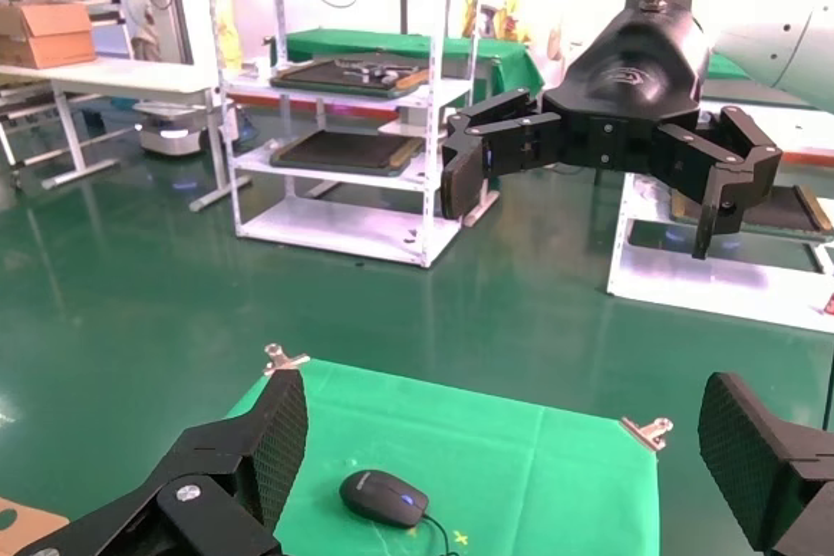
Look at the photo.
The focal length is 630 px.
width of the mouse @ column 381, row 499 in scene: 2.2 in
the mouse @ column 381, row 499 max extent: 3.9 in
